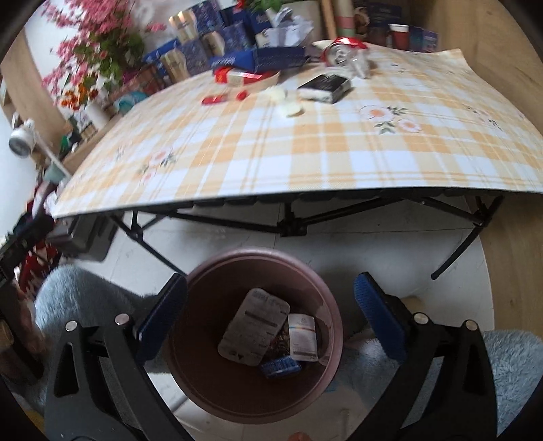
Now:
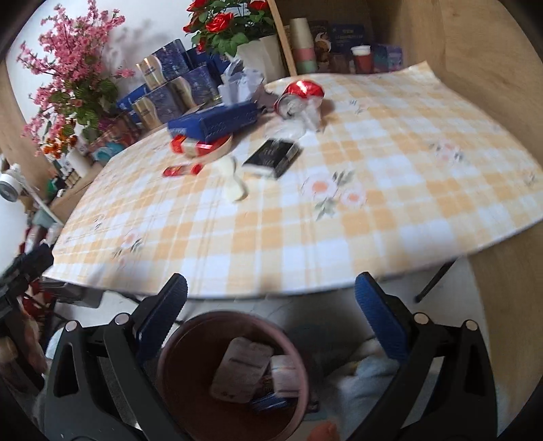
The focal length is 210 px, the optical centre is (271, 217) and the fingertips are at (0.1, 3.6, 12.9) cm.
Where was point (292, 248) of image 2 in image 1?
[359, 153]
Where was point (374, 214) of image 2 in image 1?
[431, 140]
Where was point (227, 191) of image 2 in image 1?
[281, 108]
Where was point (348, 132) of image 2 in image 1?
[394, 83]
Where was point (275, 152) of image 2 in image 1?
[331, 81]
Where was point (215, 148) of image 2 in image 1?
[264, 77]
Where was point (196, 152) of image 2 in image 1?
[242, 82]
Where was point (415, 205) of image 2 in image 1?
[463, 143]
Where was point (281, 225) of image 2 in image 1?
[344, 135]
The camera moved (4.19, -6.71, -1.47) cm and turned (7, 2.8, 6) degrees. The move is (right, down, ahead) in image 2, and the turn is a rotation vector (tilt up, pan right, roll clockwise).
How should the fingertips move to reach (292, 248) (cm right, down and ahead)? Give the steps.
In image 1: (359, 153)
Lens distortion: too large to triangulate
Estimated depth ≈ 17.8 cm
Right of the camera = (x - centre x) · depth / focal length = (292 - 271) · 17.8 / 210 = 1.8 cm
Down from the camera = (y - centre y) · depth / focal length = (248 - 217) · 17.8 / 210 = 2.6 cm
From the fingertips = (right, down, depth) - fingertips = (1.8, 2.6, 17.8) - (0.1, 3.6, 12.9) = (1.7, -1.0, 4.9) cm
Between the fingers? no
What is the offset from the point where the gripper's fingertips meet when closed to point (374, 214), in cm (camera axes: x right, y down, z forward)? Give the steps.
In image 1: (431, 140)
Lens distortion: too large to triangulate
Estimated depth ≈ 17.6 cm
Right of the camera ≈ 9.4 cm
Down from the camera ≈ -0.3 cm
From the fingertips = (right, down, depth) - fingertips = (9.4, -0.3, 17.6) - (0.1, 3.6, 12.9) = (9.3, -3.9, 4.7) cm
Between the fingers? no
